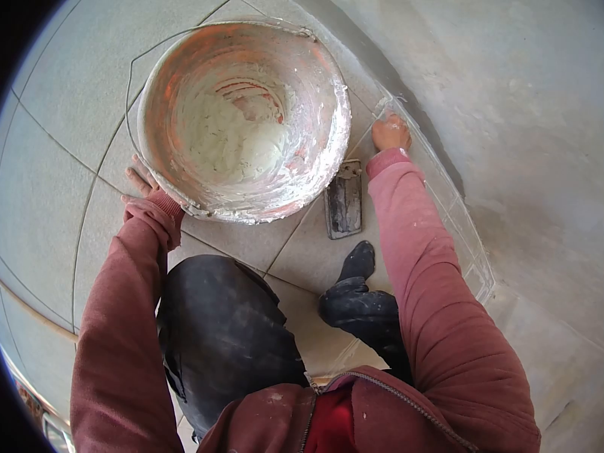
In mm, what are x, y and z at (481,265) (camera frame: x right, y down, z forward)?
(865, 193, 873)

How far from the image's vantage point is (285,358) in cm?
27.1

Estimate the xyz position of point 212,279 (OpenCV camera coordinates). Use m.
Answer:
(-0.105, 0.059, 0.249)

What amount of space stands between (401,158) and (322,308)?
36.6 centimetres

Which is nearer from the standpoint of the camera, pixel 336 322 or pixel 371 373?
pixel 371 373

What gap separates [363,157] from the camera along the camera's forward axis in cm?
45.8

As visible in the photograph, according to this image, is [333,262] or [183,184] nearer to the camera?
[183,184]

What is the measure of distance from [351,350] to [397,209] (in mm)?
580

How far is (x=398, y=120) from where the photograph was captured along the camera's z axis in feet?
1.24

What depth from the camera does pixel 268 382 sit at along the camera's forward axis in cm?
23.7

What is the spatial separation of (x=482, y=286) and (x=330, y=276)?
1082mm

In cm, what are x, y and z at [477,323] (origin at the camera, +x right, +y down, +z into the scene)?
(15.9, 9.1, 15.6)

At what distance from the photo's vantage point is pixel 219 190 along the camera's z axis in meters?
0.28

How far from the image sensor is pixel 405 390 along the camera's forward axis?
0.12m

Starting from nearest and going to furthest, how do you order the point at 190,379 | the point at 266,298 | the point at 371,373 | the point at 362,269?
the point at 371,373, the point at 190,379, the point at 266,298, the point at 362,269

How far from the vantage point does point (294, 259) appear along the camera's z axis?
1.602 feet

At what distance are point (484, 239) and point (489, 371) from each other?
34.59 inches

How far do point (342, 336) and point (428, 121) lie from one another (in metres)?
0.65

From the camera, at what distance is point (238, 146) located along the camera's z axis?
356 millimetres

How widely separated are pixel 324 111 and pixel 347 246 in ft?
1.06

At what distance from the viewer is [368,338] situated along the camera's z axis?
1.373 feet

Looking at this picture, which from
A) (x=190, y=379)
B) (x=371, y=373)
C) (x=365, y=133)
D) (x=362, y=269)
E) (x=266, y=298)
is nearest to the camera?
(x=371, y=373)

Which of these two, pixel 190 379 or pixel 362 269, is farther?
pixel 362 269
